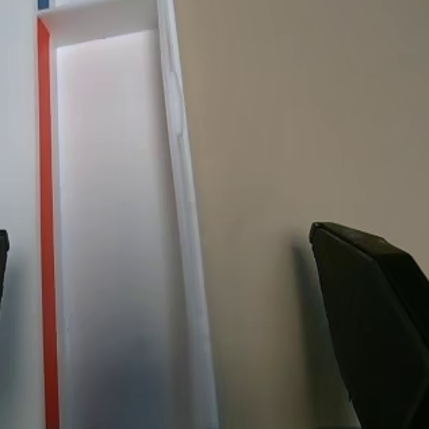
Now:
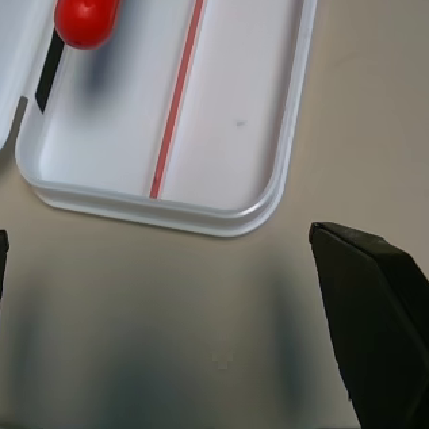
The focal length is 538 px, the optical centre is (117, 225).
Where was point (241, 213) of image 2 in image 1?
out of view
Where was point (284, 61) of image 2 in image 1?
[173, 244]
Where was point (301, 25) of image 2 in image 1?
[180, 190]
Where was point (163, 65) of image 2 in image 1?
[24, 285]
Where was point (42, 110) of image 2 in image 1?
out of view
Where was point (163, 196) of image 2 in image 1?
out of view
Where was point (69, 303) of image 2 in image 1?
out of view
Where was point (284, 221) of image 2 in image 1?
out of view
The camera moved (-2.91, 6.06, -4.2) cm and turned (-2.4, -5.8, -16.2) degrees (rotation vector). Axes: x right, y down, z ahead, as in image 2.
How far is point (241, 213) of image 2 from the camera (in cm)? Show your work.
Match in image 1: out of view, so can't triangulate
Depth by eye ≈ 16.0 cm
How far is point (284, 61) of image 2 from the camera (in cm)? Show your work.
Match in image 1: (173, 244)
Lens distortion: small
With the camera's turn undone = (173, 244) rotated by (2.4, 5.8, 16.2) degrees = (224, 245)
Disparity in y = 245 − 61 = 184 px
Pixels from centre = 245 − 225 = 20 px
Depth = (focal length × move down − pixels from centre × move ahead) / disparity = (538 × 6.06 − 20 × (-4.2)) / 184 = (3260.28 − (-84)) / 184 = 3344.28 / 184 = 18.2 cm
